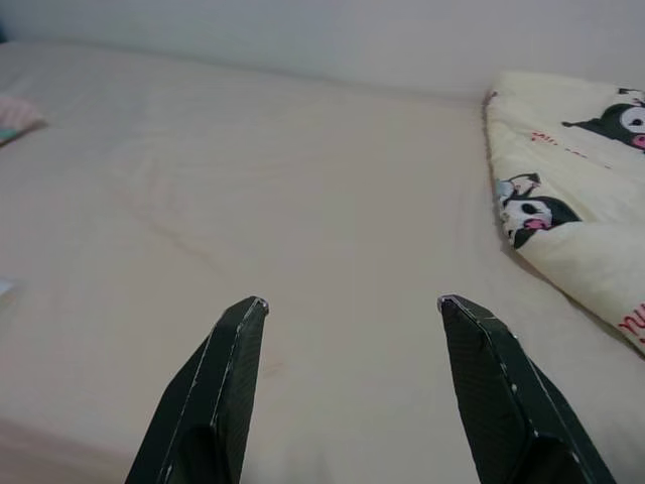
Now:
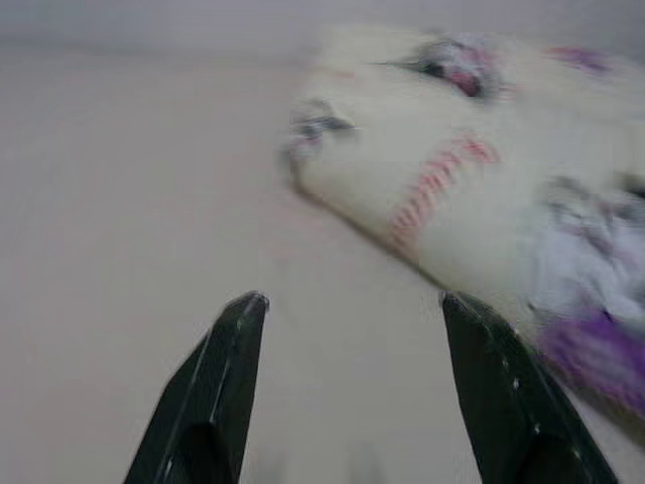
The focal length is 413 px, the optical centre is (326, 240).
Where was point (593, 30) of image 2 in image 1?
out of view
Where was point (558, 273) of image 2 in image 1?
out of view
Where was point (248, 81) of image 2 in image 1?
[427, 121]
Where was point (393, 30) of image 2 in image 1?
[582, 87]
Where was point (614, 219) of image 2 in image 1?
out of view
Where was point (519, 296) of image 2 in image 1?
out of view
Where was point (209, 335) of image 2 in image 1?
on the gripper
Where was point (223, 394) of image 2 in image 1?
on the gripper
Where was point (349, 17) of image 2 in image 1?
[539, 70]
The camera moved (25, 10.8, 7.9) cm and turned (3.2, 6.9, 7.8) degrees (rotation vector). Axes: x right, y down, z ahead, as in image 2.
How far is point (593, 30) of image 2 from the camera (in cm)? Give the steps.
In image 1: out of view, so can't triangulate
Depth ≈ 86.7 cm
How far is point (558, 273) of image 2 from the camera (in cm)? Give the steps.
In image 1: out of view, so can't triangulate
Depth ≈ 32.6 cm
